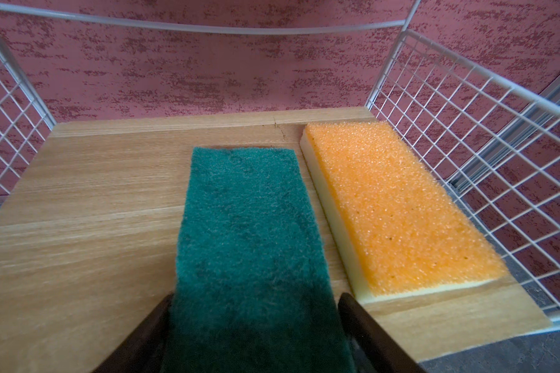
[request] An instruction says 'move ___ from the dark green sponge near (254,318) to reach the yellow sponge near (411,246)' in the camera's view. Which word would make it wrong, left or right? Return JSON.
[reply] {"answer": "left"}
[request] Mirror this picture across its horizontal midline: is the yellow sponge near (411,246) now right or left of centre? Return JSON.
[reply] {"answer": "right"}
